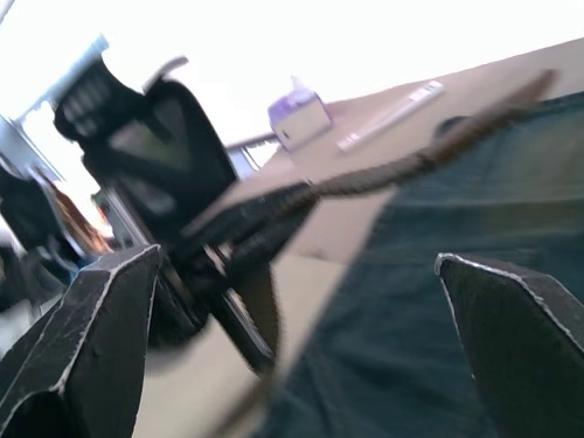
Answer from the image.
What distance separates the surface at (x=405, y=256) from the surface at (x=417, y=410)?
Roughly 15.4 centimeters

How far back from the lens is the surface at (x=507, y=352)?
Roughly 8.3 centimeters

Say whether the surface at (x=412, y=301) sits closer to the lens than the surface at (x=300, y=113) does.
Yes

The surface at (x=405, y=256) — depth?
Roughly 40.2 centimeters

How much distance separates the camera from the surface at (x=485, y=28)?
Roughly 77.4 centimeters

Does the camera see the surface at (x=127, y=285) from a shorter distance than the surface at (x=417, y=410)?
Yes

